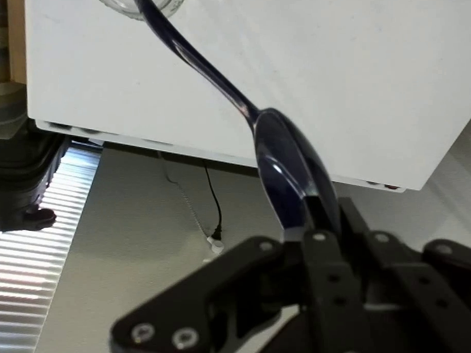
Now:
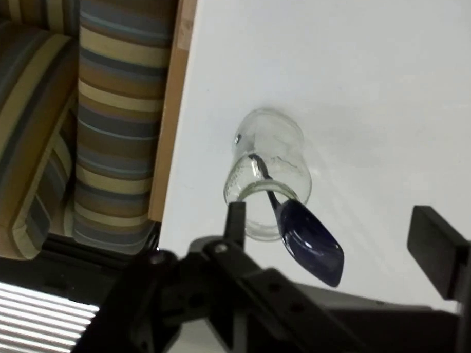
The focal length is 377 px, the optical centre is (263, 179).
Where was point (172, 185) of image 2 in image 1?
[29, 17]
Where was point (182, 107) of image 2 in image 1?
out of view
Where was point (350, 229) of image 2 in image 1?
[264, 78]
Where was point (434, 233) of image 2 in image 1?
on the gripper
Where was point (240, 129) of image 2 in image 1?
out of view
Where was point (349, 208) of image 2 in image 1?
[261, 49]
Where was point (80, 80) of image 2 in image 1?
out of view
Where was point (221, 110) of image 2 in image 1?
out of view
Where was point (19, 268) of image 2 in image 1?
out of view
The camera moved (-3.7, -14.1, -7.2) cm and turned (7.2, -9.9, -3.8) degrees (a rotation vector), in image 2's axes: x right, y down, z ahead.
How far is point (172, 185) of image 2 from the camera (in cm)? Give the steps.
Same point in image 1: (29, 17)
Lens distortion: small
Without the rotation = (29, 17) rotated by (-7.2, 9.9, 3.8) degrees = (127, 70)
Disparity in y = 70 - 185 = -115 px
Pixels from centre = 70 - 179 = -109 px
Depth = (focal length * move down - pixels from centre * move ahead) / disparity = (377 * (-14.1) - (-109) * (-7.2)) / (-115) = (-5315.7 - 784.8) / (-115) = -6100.5 / (-115) = 53.0 cm
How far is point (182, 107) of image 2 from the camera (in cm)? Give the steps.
Same point in image 1: out of view, so can't triangulate
Estimated depth ≈ 47.4 cm
